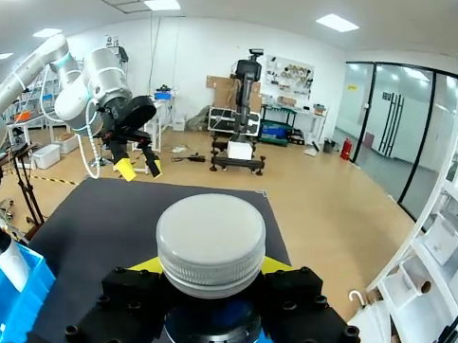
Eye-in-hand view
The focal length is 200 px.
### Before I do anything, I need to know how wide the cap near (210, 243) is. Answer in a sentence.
Measured across, the cap near (210, 243) comes to 4.2 cm.

